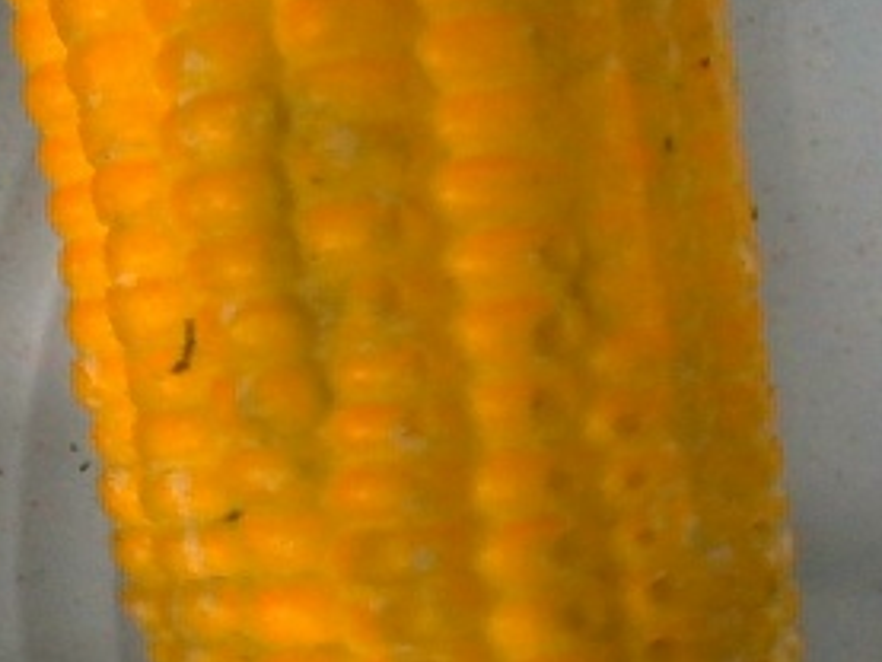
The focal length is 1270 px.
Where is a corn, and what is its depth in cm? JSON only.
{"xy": [370, 36], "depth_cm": 7.0}
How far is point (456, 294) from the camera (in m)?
0.07
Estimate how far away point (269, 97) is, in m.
0.07
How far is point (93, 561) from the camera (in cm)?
12.0
